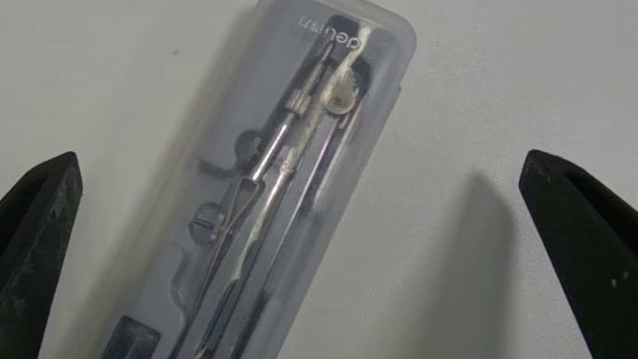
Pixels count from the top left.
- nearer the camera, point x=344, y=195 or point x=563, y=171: point x=563, y=171
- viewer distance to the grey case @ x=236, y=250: 0.127 metres
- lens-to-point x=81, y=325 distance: 0.132 metres
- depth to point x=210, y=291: 0.124 metres
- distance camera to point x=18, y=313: 0.085 metres
